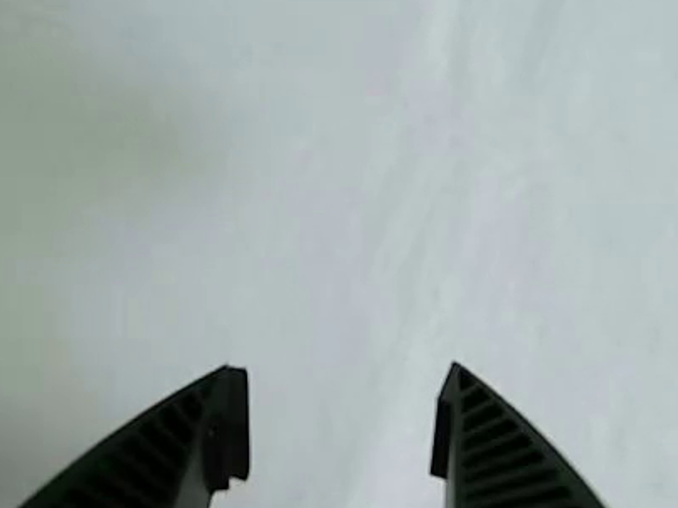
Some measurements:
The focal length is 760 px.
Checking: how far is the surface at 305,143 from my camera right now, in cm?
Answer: Its depth is about 22.7 centimetres.
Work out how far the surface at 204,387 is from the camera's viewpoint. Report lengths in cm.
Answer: The depth is 12.1 centimetres.
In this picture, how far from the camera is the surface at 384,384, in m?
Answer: About 0.222 metres.
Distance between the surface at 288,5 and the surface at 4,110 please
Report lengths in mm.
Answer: My estimate is 94 millimetres.
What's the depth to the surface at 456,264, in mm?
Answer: It's about 222 millimetres away.
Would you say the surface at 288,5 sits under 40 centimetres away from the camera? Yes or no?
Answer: yes
